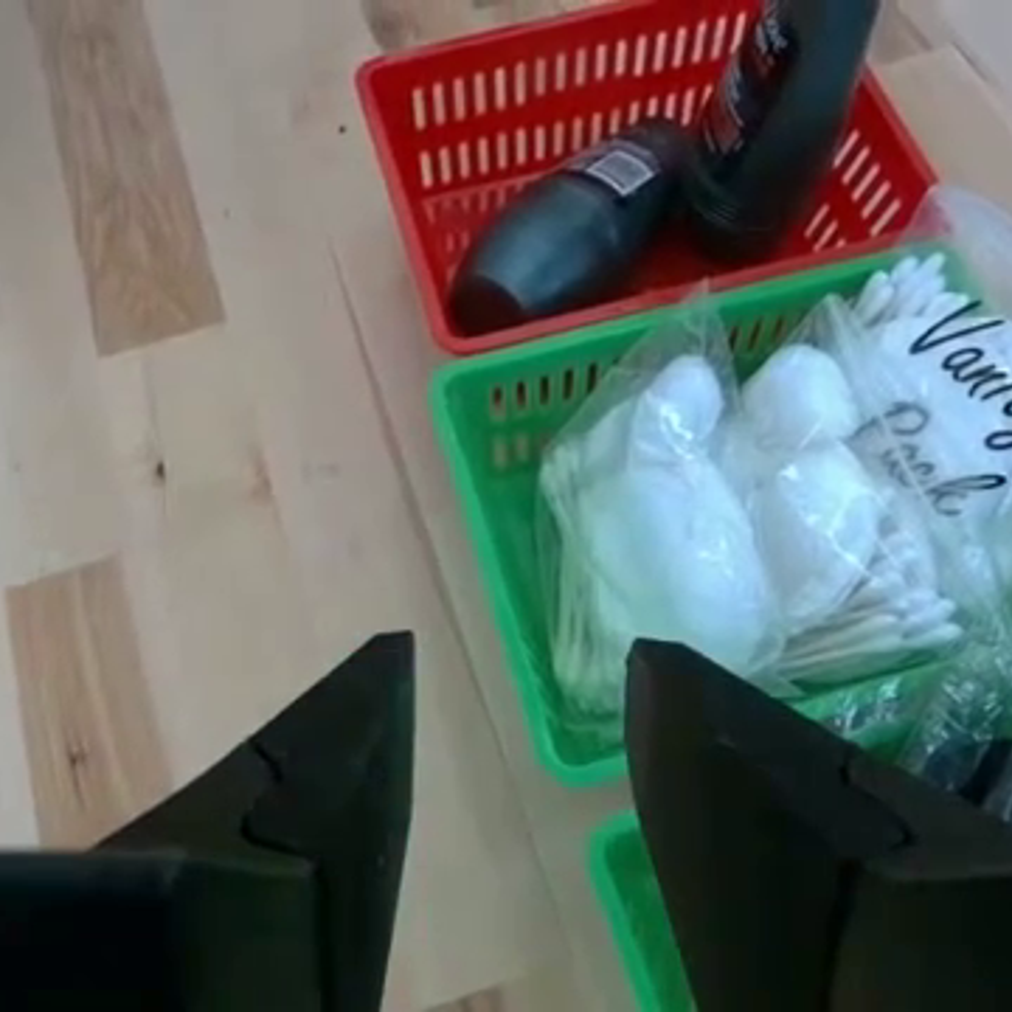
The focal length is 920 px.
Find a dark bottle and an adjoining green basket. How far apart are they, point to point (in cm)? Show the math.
Dark bottle: pixel (780, 102), depth ≈ 25.1 cm
Adjoining green basket: pixel (510, 392), depth ≈ 25.4 cm
Gap across the image ≈ 10.9 cm
Depth gap = 25.4 - 25.1 = 0.3 cm
Total distance = √(gap across the image² + depth gap²) = √(10.9² + 0.3²) = 10.9 cm
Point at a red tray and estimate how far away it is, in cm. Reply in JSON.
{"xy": [493, 102], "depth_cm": 30.7}
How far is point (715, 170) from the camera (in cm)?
27.9
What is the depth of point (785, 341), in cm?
25.9
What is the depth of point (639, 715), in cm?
9.8
